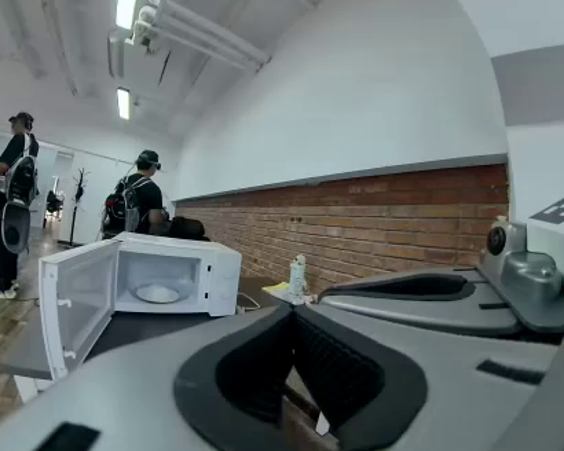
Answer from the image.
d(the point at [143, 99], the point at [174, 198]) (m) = 2.117
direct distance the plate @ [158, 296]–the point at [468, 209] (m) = 1.192
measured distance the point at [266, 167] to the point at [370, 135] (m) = 0.837
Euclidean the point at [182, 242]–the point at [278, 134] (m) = 1.040
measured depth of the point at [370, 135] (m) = 0.844
